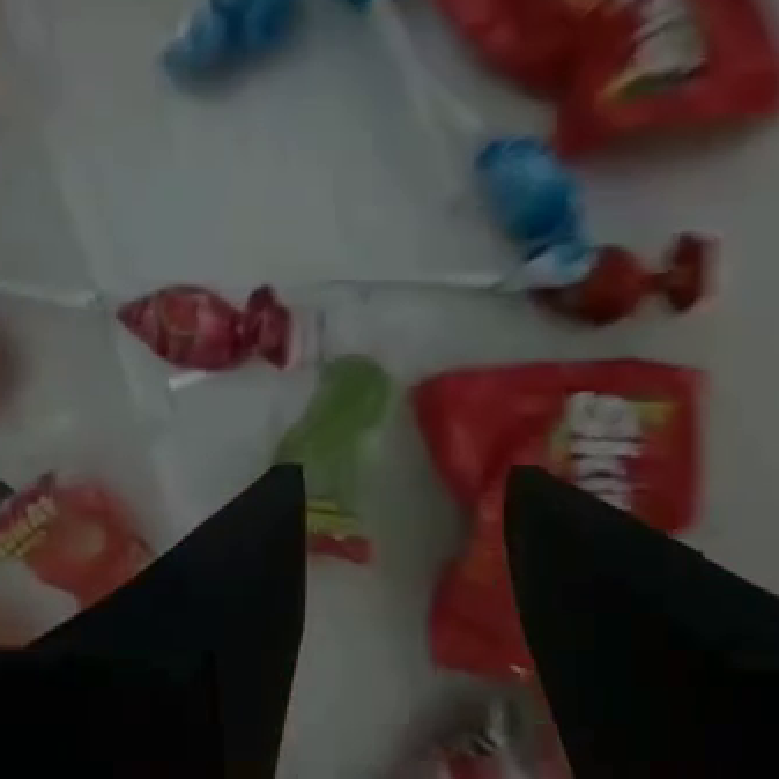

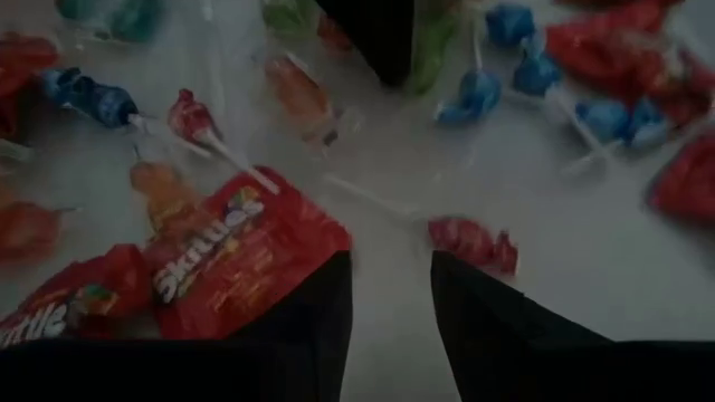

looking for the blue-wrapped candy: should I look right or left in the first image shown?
left
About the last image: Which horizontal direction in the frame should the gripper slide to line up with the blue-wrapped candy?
right
